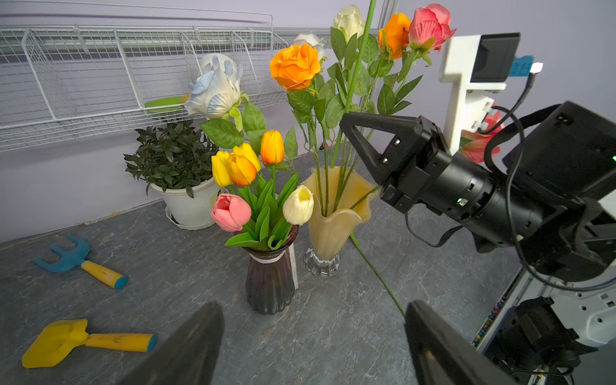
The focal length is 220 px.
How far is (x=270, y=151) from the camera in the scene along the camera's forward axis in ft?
0.951

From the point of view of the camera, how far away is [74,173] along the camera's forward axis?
507 millimetres

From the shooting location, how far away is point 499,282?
553 mm

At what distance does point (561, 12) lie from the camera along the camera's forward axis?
454mm

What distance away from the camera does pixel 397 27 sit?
382 mm

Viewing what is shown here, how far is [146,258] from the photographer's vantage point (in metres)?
0.502

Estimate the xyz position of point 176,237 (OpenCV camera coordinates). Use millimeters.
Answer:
(-342, 115, 550)

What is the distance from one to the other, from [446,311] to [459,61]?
512 millimetres

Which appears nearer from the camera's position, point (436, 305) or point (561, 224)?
point (561, 224)

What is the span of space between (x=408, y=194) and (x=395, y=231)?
18.77 inches

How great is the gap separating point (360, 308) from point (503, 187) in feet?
1.236

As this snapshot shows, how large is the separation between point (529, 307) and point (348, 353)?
0.333m

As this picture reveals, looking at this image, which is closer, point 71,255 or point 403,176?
point 403,176

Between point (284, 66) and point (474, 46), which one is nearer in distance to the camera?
point (474, 46)

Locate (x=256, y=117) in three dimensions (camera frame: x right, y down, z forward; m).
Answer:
(-0.078, -0.098, 0.313)

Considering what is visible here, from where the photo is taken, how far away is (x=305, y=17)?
611 mm

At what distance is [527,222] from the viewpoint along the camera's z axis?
0.625 feet
